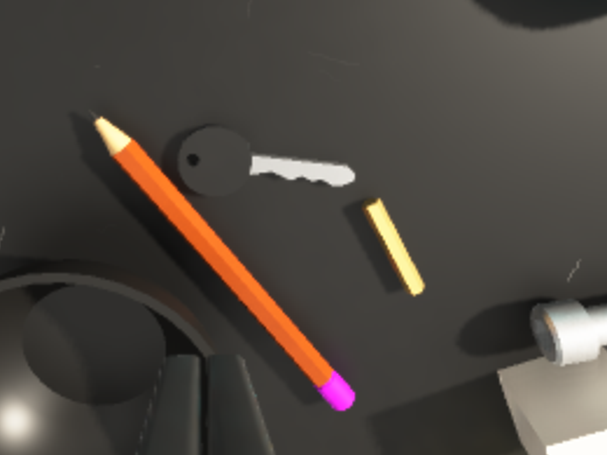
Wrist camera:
Need depth of the key @ (236, 162) from the camera. I need it in mm. Answer: 176
Is the spot at (117, 68) set back farther from the camera than the cube @ (594, 435)? Answer: No
Does the gap between the lens and the pencil @ (222, 262) exceed 400 millimetres? Answer: No
Would you say the spot at (309, 164) sits under 400 millimetres away from the camera? Answer: Yes
Checking: how far is the spot at (108, 5) from my camera right now? I need it in mm. Answer: 155
How far off is the spot at (229, 38) from whoever took this picture? I need it in mm. Answer: 163
Am I right that the spot at (264, 19) is closer to the camera than the spot at (519, 236), or not? Answer: Yes
